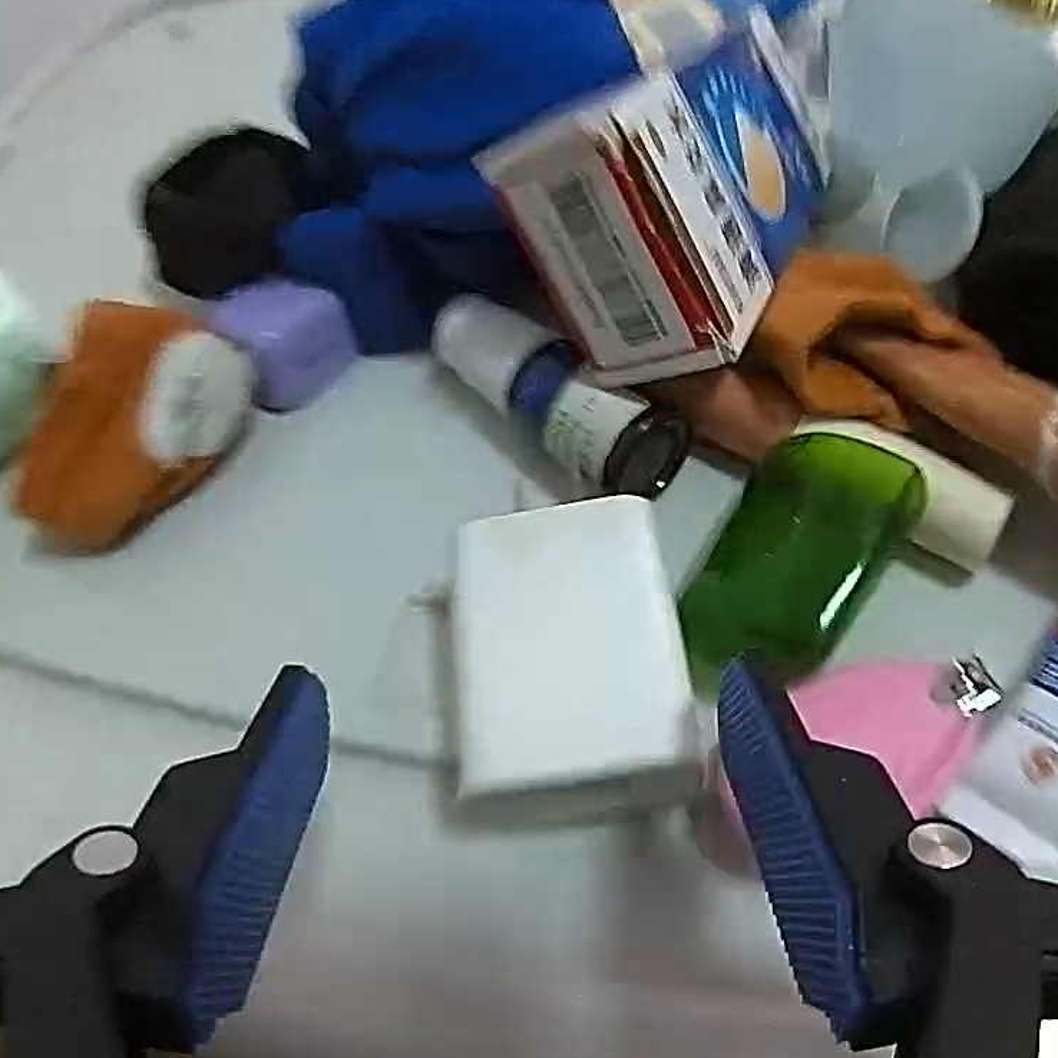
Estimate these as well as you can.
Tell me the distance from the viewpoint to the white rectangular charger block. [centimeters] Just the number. 15.4
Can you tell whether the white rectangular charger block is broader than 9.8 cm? nope
